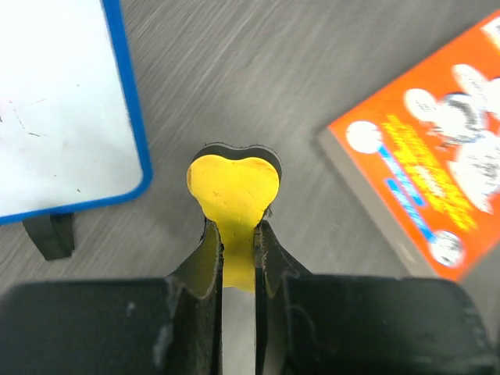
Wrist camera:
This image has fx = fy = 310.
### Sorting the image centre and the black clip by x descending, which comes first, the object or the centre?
the centre

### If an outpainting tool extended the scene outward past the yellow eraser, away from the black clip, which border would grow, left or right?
right

